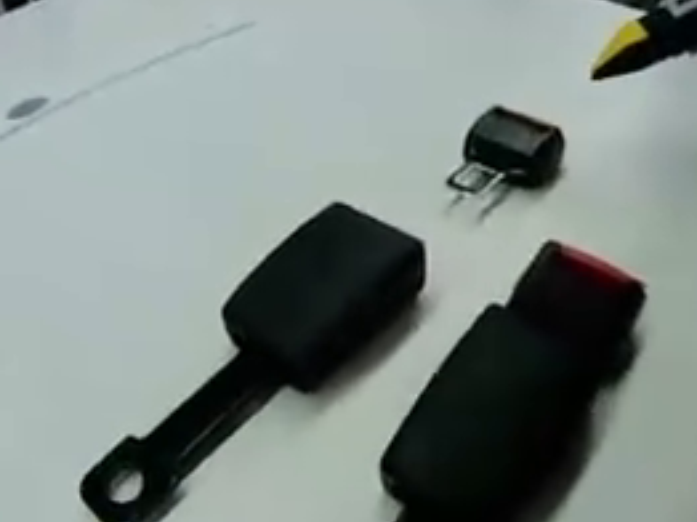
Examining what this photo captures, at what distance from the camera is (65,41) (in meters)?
0.59

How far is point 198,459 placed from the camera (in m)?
0.18

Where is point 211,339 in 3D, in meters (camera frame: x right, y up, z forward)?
(-0.057, -0.032, 0.226)

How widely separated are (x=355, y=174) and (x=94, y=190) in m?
0.16

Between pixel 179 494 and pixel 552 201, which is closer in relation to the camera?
pixel 179 494

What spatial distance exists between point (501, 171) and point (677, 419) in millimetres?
167

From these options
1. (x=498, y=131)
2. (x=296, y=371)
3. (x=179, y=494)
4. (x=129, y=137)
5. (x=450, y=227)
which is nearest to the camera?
(x=179, y=494)

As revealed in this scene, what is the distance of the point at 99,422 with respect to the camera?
0.20m

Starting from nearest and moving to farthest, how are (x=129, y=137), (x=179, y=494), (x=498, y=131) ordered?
1. (x=179, y=494)
2. (x=498, y=131)
3. (x=129, y=137)

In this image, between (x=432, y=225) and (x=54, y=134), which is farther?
(x=54, y=134)

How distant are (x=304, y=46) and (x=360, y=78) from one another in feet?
0.32

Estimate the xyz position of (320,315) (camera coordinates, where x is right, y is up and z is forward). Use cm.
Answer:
(-1.0, -1.9, 19.9)

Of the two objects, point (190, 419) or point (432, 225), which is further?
point (432, 225)

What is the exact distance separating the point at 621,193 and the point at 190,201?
0.807 ft

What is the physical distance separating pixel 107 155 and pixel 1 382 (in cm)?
18.6

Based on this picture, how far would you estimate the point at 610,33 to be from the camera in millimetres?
539

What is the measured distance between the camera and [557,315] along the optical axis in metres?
0.20

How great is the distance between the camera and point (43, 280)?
0.26 m

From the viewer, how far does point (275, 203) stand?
0.975ft

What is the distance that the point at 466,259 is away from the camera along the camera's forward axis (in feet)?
0.85

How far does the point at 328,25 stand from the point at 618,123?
308 millimetres

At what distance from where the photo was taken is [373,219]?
9.07 inches

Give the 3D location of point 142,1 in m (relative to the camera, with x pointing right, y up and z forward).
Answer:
(-0.291, 0.365, 0.694)
